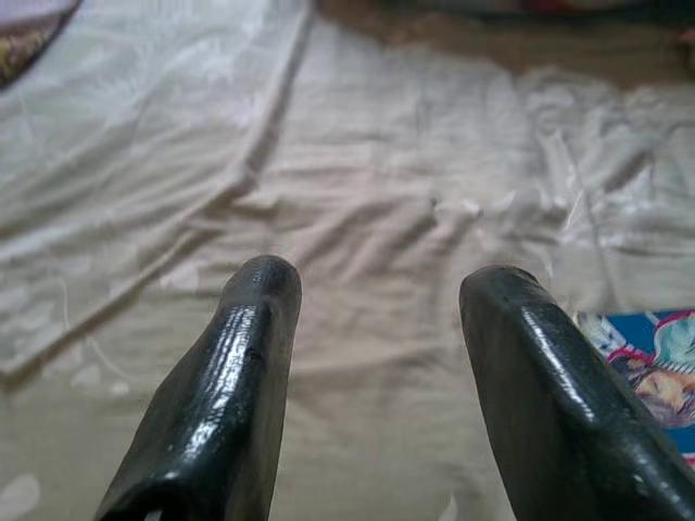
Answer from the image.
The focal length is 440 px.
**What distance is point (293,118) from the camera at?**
Somewhere near 43.9 centimetres.

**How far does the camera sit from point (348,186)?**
About 37.9 centimetres from the camera.

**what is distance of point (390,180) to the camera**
That's 38.9 centimetres.

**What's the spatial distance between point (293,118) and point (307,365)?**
I get 26.6 centimetres.

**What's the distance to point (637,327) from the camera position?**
Somewhere near 30.5 centimetres.

